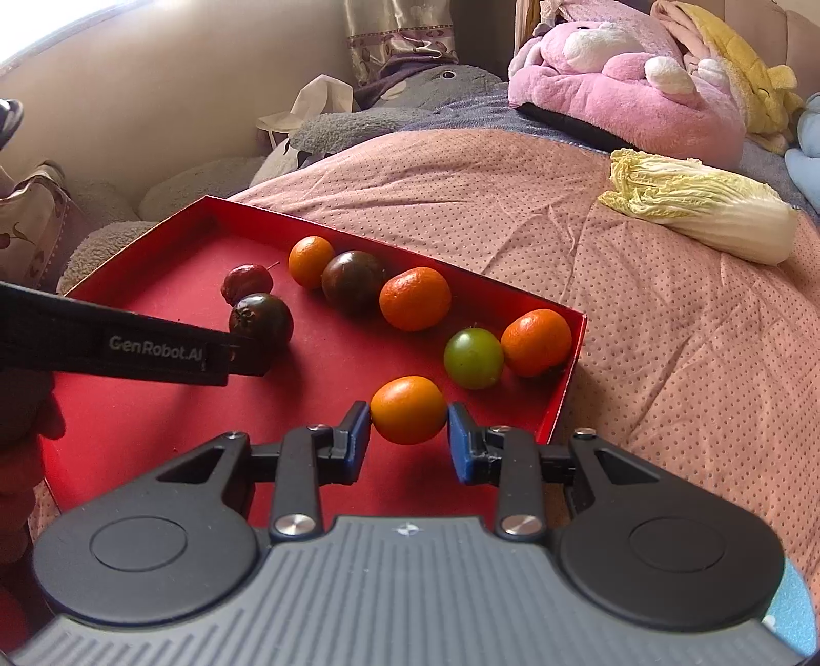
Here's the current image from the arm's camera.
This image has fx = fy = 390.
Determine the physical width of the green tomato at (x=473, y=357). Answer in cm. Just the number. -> 3
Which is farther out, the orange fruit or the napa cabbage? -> napa cabbage
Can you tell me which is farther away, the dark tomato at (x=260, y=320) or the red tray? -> red tray
